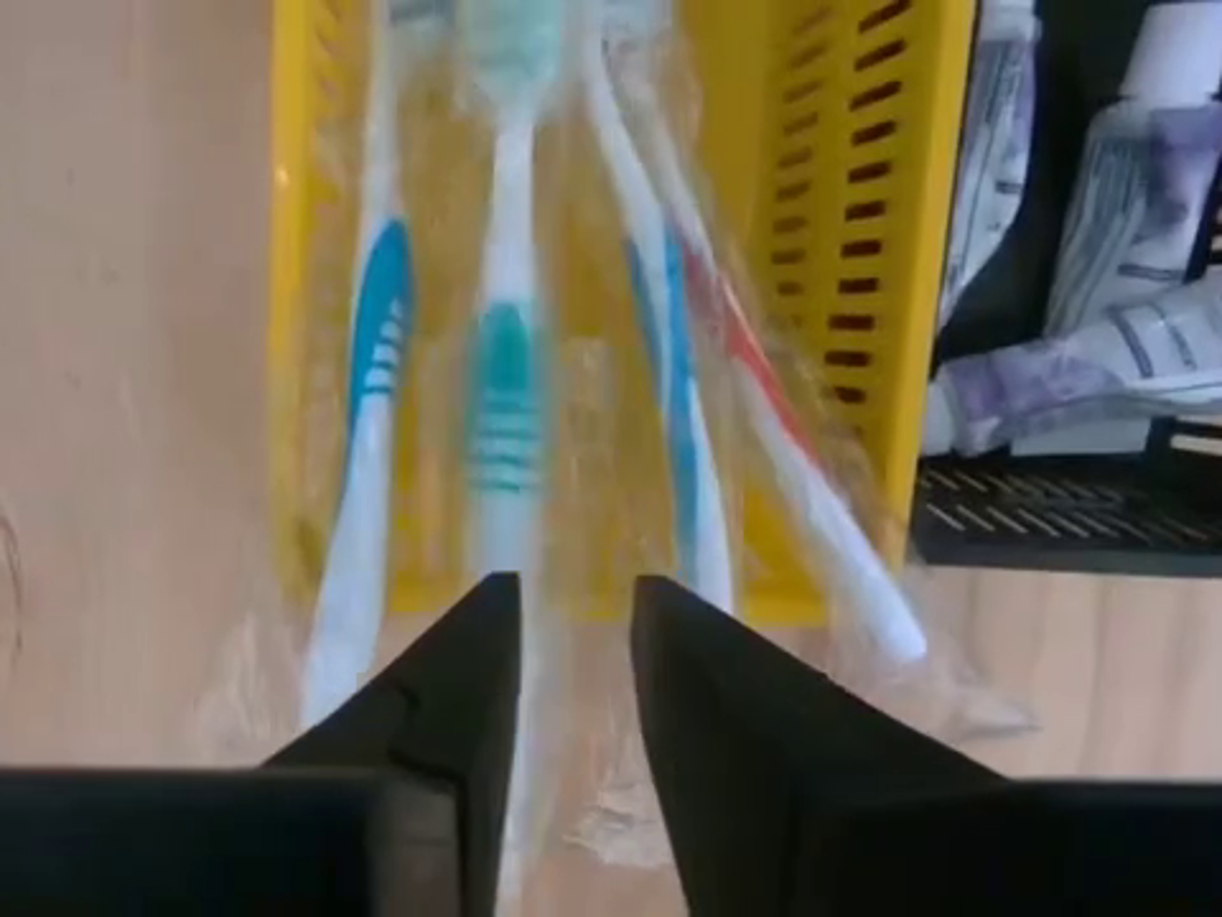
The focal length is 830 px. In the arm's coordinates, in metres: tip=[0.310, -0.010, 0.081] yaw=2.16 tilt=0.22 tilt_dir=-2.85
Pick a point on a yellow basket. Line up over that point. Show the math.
Yellow basket: pixel (894, 230)
Going straight down, the gripper lands at: (562, 540)
Offset right in the image ≈ 0.060 m
Offset up in the image ≈ 0.054 m
Image right, in the arm's axes = (cos(yaw), sin(yaw)) = (cos(2.16), sin(2.16)) = (-0.556, 0.831)
Image up, in the arm's axes = (-sin(yaw), cos(yaw)) = (-0.831, -0.556)
Move = offset right * image right + offset up * image up = 0.060 * (-0.556, 0.831) + 0.054 * (-0.831, -0.556) = (-0.078, 0.020) m
Target = tip + move = (0.310, -0.010) + (-0.078, 0.020) = (0.232, 0.010) m
Distance to move = sqrt((-0.078)^2 + 0.020^2) = 0.081 m
Lined up already (within 0.02 m)? 0.081 >= 0.02, so no
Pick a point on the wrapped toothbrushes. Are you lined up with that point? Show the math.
Wrapped toothbrushes: pixel (505, 383)
Going straight down, the gripper lands at: (562, 540)
Offset right in the image ≈ -0.011 m
Offset up in the image ≈ 0.027 m
Image right, in the arm's axes = (cos(yaw), sin(yaw)) = (cos(2.16), sin(2.16)) = (-0.556, 0.831)
Image up, in the arm's axes = (-sin(yaw), cos(yaw)) = (-0.831, -0.556)
Move = offset right * image right + offset up * image up = -0.011 * (-0.556, 0.831) + 0.027 * (-0.831, -0.556) = (-0.016, -0.024) m
Target = tip + move = (0.310, -0.010) + (-0.016, -0.024) = (0.294, -0.034) m
Distance to move = sqrt((-0.016)^2 + (-0.024)^2) = 0.029 m
Lined up (within 0.02 m)? 0.029 >= 0.02, so no
